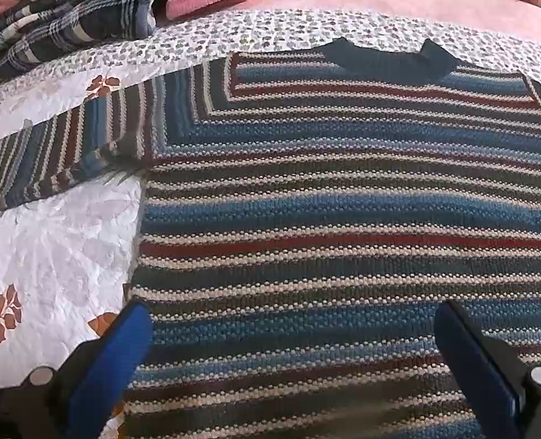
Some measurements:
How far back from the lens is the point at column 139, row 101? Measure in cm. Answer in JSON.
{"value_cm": 40.3}

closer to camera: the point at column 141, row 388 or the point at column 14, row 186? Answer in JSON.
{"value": "point at column 141, row 388"}

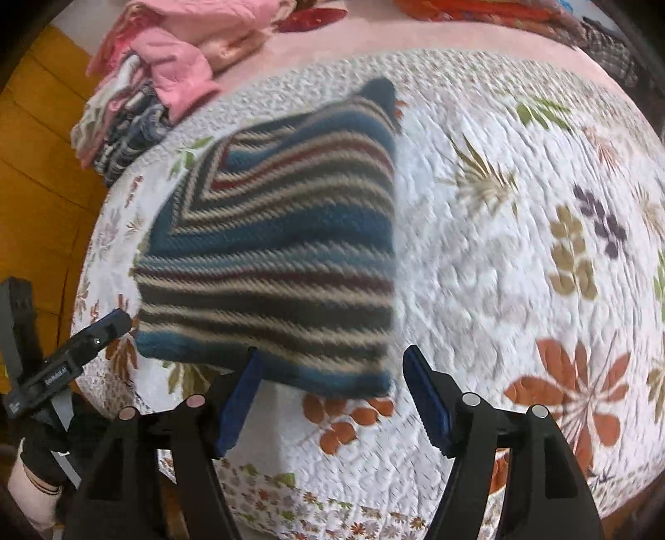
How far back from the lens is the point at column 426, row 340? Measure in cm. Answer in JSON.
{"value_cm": 17.7}

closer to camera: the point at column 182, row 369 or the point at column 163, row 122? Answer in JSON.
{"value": "point at column 182, row 369"}

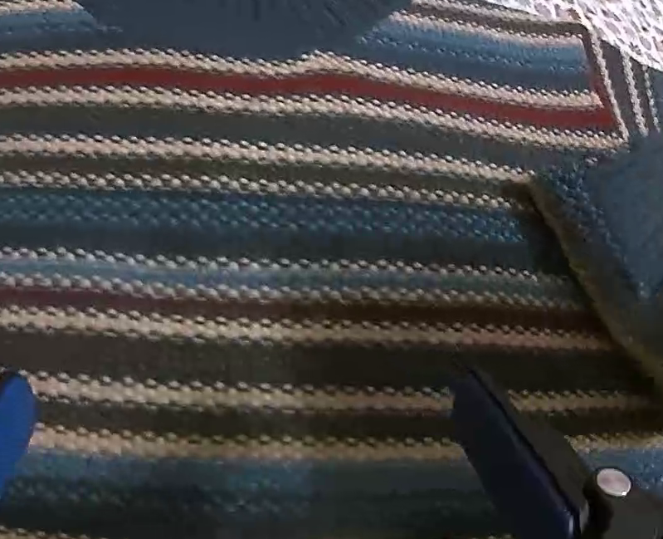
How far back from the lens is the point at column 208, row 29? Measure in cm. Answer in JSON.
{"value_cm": 20.9}

